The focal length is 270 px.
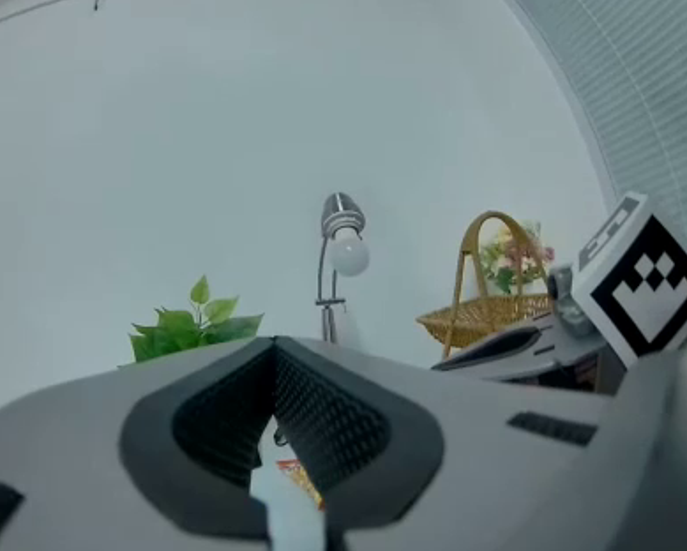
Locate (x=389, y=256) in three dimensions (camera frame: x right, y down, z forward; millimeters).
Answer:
(109, -42, 647)

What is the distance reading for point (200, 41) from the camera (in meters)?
0.485

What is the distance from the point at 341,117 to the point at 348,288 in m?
0.435

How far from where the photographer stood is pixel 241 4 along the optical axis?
523mm

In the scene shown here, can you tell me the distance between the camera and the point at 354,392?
7.4cm

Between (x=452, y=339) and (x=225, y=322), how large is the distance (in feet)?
1.014

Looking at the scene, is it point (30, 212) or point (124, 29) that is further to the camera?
point (124, 29)

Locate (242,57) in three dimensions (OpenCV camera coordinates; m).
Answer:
(-0.248, -0.590, 0.529)

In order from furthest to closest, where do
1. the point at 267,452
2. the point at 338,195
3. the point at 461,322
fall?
the point at 267,452, the point at 338,195, the point at 461,322

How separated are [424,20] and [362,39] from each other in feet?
1.210

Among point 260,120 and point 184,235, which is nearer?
point 184,235

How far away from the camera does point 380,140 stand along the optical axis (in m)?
0.655

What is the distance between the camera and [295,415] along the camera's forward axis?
0.100 m

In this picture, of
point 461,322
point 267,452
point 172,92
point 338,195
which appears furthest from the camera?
point 172,92

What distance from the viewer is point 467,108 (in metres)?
0.777

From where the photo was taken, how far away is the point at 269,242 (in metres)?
0.554

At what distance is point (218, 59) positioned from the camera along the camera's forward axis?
50.6 cm

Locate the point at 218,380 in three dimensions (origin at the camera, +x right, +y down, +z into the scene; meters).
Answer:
(-0.036, 0.033, 0.075)

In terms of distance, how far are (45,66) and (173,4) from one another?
0.479m

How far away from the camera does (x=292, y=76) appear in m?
0.577

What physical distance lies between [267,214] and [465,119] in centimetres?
71.2

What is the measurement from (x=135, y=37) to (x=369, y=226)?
0.883 metres

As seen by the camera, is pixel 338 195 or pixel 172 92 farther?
pixel 172 92
